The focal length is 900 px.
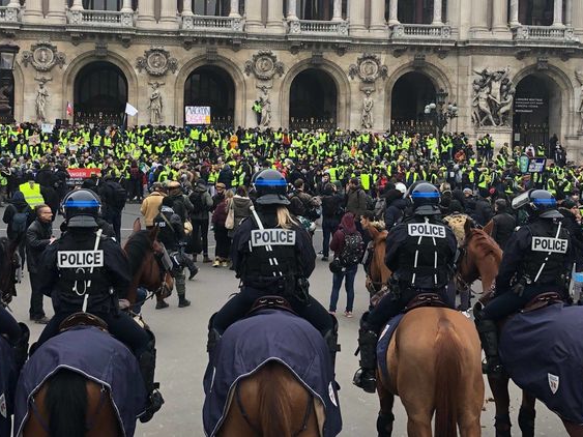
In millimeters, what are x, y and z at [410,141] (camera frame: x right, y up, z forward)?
(4978, 3225, 37537)

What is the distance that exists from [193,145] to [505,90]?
58.1 ft

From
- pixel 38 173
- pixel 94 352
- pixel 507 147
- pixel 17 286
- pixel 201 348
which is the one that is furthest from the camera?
pixel 507 147

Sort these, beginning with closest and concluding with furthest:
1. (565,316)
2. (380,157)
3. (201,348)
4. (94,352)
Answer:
(94,352) < (565,316) < (201,348) < (380,157)

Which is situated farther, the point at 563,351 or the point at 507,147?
the point at 507,147

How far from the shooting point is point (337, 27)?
1755 inches

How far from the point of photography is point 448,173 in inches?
1235

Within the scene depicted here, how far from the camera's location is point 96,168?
24666mm

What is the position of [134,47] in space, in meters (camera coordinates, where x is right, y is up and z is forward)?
(-7.54, 8.21, 43.02)

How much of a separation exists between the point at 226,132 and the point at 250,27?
870 cm

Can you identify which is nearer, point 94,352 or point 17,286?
point 94,352

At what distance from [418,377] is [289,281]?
1.20 metres

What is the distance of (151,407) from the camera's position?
21.3 ft

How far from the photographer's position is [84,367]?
5627mm

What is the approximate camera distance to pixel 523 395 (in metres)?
7.63

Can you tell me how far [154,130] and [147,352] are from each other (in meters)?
30.1

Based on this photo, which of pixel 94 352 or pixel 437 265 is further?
pixel 437 265

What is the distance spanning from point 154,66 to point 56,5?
5343 millimetres

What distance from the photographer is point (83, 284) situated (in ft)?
20.8

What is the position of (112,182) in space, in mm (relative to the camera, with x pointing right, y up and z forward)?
(-3526, 703, 17668)

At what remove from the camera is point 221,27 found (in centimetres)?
4384

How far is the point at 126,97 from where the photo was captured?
4615cm

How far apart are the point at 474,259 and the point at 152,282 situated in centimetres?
305
